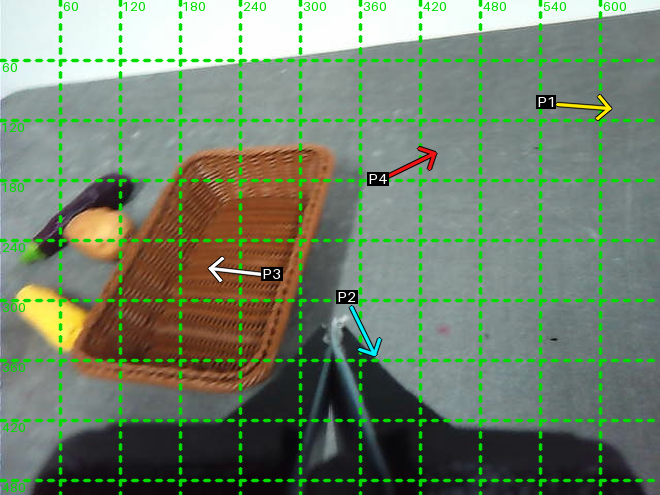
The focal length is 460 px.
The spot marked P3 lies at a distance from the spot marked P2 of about 21 cm.
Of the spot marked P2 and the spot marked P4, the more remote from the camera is the spot marked P4.
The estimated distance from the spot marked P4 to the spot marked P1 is 20 cm.
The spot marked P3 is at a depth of 50 cm.
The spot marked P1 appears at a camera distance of 54 cm.
